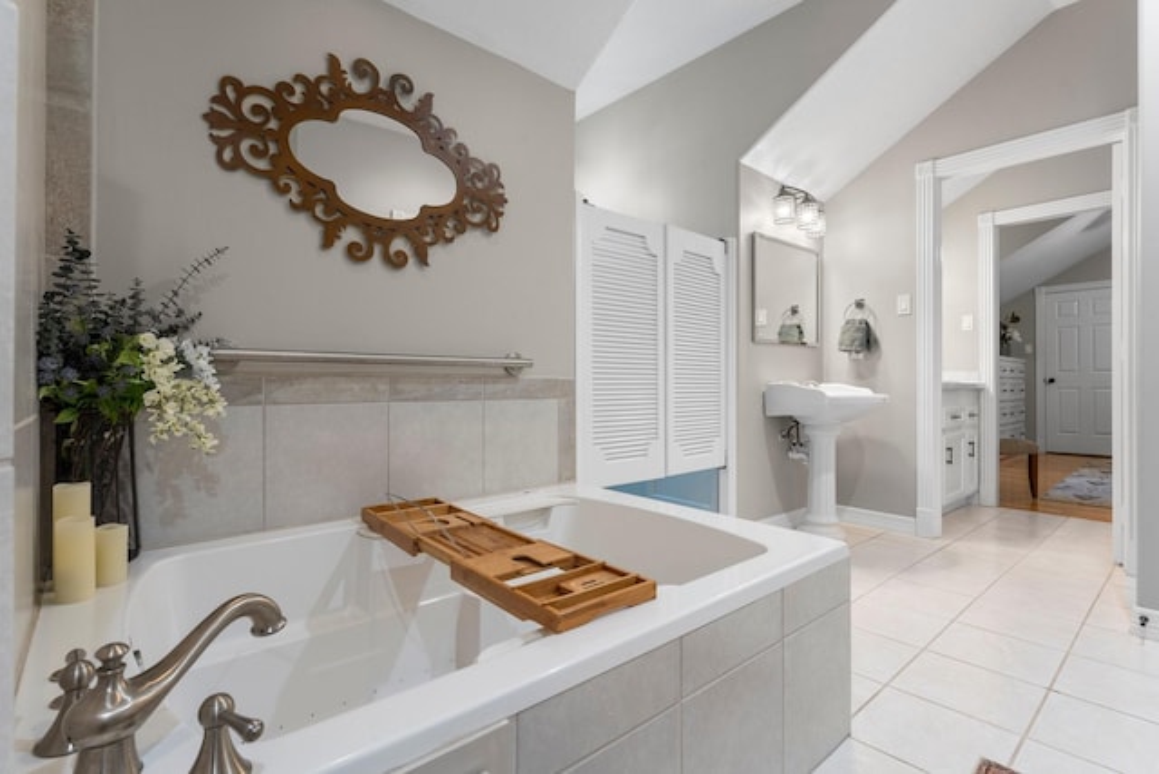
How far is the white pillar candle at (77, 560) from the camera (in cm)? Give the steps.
Endpoints: (73, 516), (74, 603)
Actual span ≈ 15.7 cm
Apparent span = √((74 − 73)² + (603 − 516)²) = 87 px
Focal length ≈ 570 px
Depth = focal length × actual span / apparent span = 570 × 15.7 / 87 = 102.9 cm
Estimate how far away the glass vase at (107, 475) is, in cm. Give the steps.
Endpoints: (121, 422), (128, 559)
Actual span ≈ 28.6 cm
Apparent span = √((128 − 121)² + (559 − 422)²) = 137 px
Depth = focal length × actual span / apparent span = 570 × 28.6 / 137 = 119.0 cm
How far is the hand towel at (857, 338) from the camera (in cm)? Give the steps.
Endpoints: (838, 340), (876, 340)
Actual span ≈ 22.3 cm
Apparent span = 876 − 838 = 38 px
Depth = focal length × actual span / apparent span = 570 × 22.3 / 38 = 334.5 cm
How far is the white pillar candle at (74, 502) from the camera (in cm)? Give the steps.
Endpoints: (72, 482), (72, 517)
Actual span ≈ 6.6 cm
Apparent span = 517 − 482 = 35 px
Depth = focal length × actual span / apparent span = 570 × 6.6 / 35 = 107.5 cm
